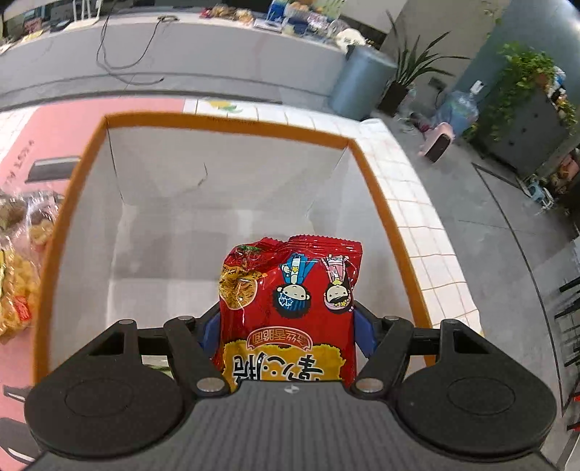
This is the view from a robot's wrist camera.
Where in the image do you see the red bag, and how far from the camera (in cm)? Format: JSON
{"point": [290, 308], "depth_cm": 11.5}

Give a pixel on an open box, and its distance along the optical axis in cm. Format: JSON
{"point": [381, 203], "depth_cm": 18.6}

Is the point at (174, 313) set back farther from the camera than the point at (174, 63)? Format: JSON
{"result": false}

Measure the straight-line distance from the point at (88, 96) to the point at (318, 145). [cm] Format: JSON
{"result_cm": 132.0}

